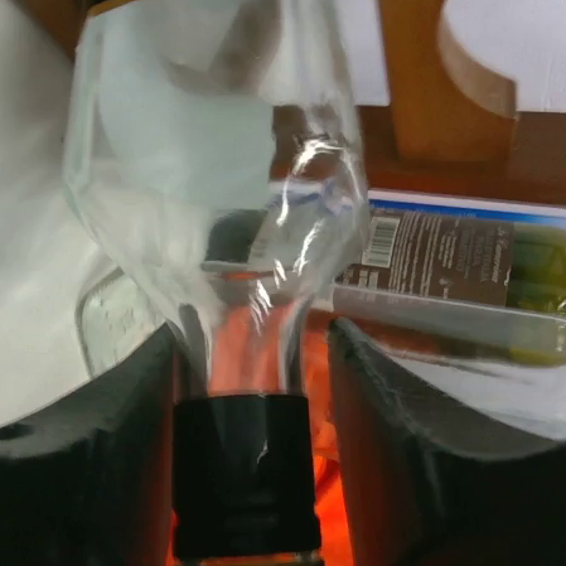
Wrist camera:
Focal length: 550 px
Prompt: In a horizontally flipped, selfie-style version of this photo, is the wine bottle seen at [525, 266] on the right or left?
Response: left

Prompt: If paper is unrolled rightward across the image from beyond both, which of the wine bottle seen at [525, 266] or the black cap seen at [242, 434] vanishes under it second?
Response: the wine bottle

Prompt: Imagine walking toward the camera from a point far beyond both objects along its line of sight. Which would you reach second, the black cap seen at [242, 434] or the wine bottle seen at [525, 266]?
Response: the black cap

